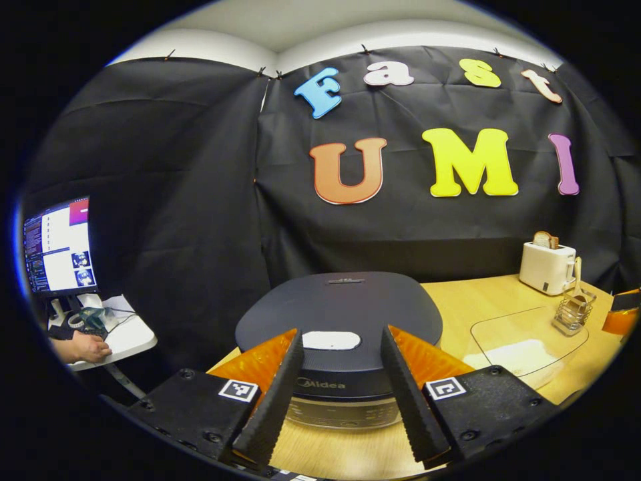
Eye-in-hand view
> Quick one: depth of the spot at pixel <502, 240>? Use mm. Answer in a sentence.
The distance between the lens and the spot at pixel <502, 240> is 543 mm.
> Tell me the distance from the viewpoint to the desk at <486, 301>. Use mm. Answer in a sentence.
The desk at <486, 301> is at a depth of 438 mm.
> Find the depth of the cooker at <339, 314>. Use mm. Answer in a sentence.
The z-distance from the camera to the cooker at <339, 314> is 188 mm.
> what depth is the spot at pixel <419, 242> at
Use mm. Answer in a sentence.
The spot at pixel <419, 242> lies at roughly 674 mm from the camera.
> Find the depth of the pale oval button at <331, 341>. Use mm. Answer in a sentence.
The pale oval button at <331, 341> lies at roughly 145 mm from the camera.
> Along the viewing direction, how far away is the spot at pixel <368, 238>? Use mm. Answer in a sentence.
In camera coordinates, the spot at pixel <368, 238> has a depth of 741 mm.
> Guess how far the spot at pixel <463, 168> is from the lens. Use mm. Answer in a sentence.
Seen from the camera, the spot at pixel <463, 168> lies at a depth of 562 mm.
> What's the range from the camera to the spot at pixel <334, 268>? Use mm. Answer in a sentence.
The camera is separated from the spot at pixel <334, 268> by 834 mm.
